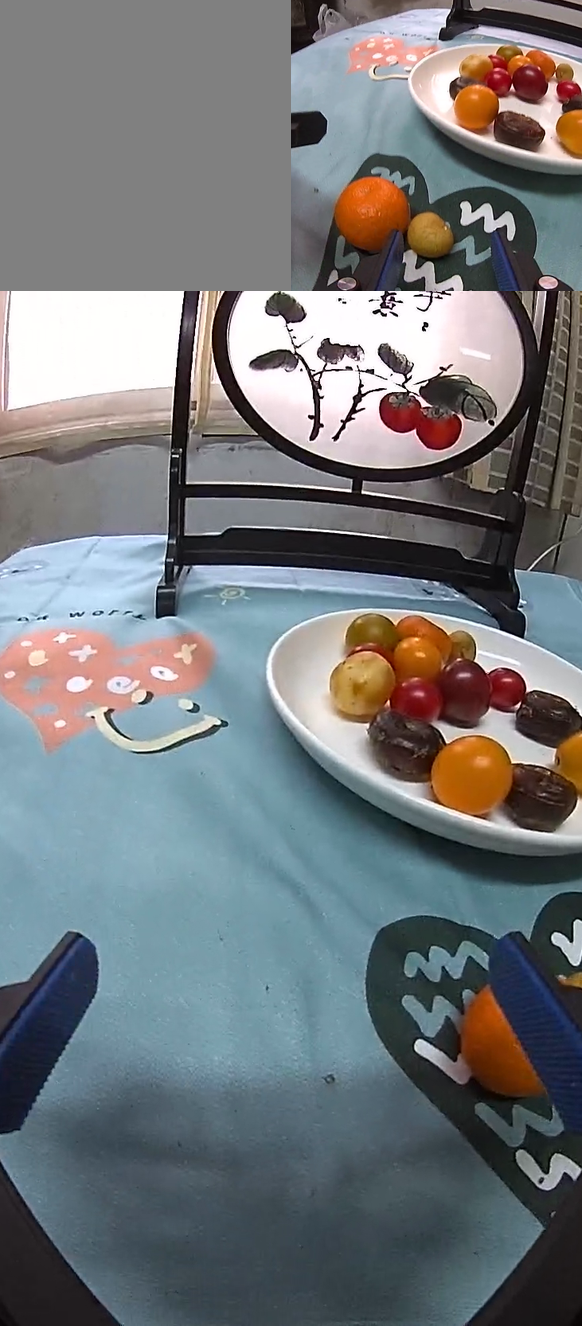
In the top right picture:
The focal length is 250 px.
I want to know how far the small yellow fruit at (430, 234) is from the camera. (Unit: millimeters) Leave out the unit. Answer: 138
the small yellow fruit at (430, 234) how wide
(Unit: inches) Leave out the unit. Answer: 1.1
